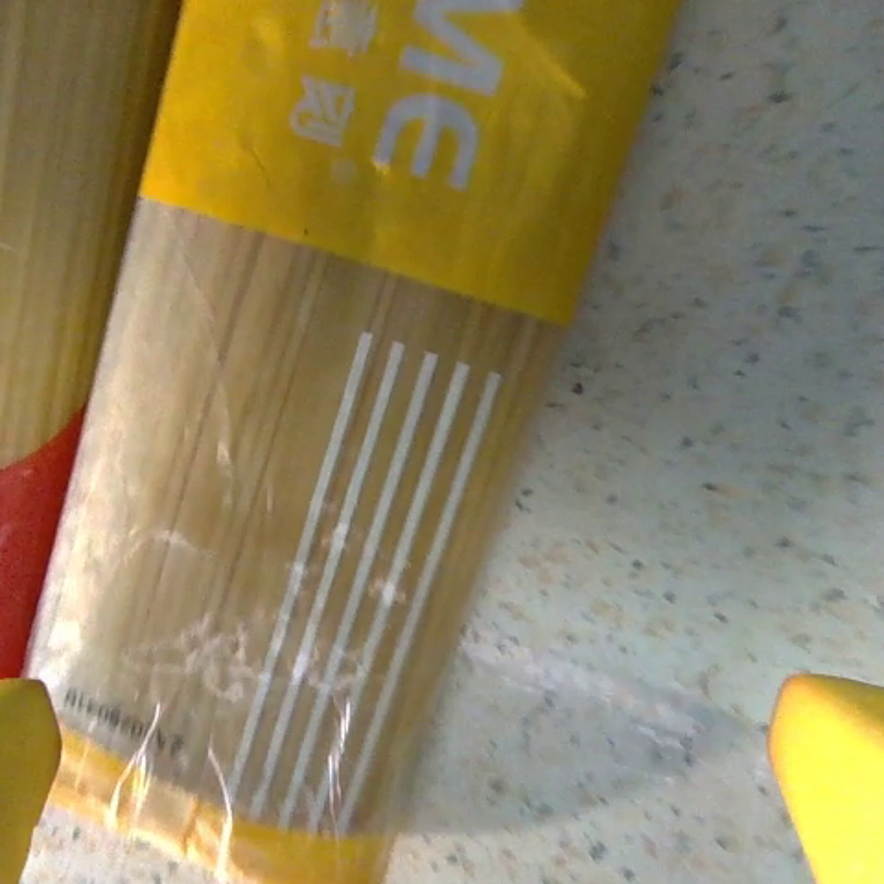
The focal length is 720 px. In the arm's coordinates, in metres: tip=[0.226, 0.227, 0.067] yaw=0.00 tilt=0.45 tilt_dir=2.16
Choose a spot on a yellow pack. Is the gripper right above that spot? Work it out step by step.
Yellow pack: pixel (441, 142)
Going straight down, the gripper lands at: (470, 612)
Error right in the image ≈ -0.002 m
Error up in the image ≈ 0.080 m
Image right, in the arm's axes = (cos(yaw), sin(yaw)) = (cos(0.00), sin(0.00)) = (1.000, 0.000)
Image up, in the arm's axes = (-sin(yaw), cos(yaw)) = (0.000, 1.000)
Move = error right * image right + error up * image up = -0.002 * (1.000, 0.000) + 0.080 * (0.000, 1.000) = (-0.002, 0.080) m
New position = tip + move = (0.226, 0.227) + (-0.002, 0.080) = (0.224, 0.307) m
Distance to move = sqrt((-0.002)^2 + 0.080^2) = 0.080 m
Lined up (within 0.02 m)? 0.080 >= 0.02, so no
